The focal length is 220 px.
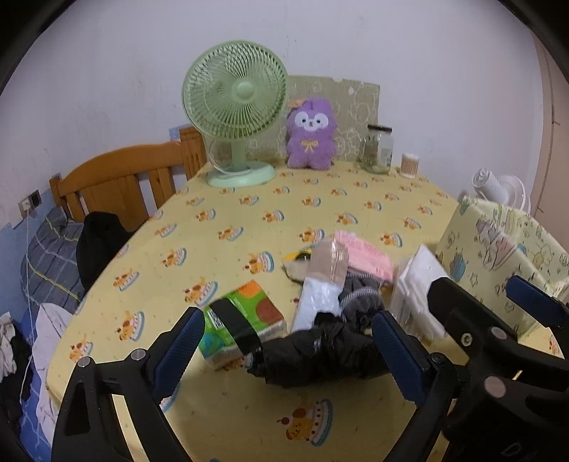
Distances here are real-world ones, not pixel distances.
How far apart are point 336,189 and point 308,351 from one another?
14.97 inches

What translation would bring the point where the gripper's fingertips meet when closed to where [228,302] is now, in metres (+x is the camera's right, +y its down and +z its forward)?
(-0.049, 0.010, 0.044)

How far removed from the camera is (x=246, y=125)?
37.3cm

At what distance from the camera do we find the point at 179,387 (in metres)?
0.130

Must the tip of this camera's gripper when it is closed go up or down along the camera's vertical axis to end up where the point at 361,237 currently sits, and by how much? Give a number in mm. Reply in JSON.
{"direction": "up", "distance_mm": 50}

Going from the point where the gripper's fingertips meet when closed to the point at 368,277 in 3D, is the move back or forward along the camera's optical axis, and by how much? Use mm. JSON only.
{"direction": "forward", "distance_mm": 54}

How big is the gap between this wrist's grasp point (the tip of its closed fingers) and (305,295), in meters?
0.043

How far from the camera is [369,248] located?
0.706 feet

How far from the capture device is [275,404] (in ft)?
0.415

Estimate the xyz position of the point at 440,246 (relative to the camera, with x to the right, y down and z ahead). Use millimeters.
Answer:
(195, -2, 229)

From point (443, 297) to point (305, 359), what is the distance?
85 mm

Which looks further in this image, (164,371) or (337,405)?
(337,405)

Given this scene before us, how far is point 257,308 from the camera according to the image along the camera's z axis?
17.0 centimetres

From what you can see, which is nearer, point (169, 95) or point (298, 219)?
point (298, 219)

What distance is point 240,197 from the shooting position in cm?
41.7

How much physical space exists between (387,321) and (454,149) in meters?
0.864

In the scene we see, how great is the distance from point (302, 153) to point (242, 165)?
0.537 feet

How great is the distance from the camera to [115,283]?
217 mm

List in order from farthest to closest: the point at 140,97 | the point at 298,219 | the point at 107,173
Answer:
the point at 107,173 > the point at 140,97 > the point at 298,219

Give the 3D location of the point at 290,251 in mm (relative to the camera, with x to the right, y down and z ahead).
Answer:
(4, 4, 271)

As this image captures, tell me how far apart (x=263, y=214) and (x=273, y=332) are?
0.736 ft

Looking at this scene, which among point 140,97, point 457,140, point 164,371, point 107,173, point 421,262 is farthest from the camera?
point 107,173

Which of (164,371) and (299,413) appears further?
(299,413)

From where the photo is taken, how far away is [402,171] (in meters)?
0.560

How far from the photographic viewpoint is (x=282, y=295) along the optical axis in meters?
0.215

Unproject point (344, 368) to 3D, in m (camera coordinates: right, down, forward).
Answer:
(0.035, 0.073, 0.116)

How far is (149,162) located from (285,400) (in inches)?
31.04
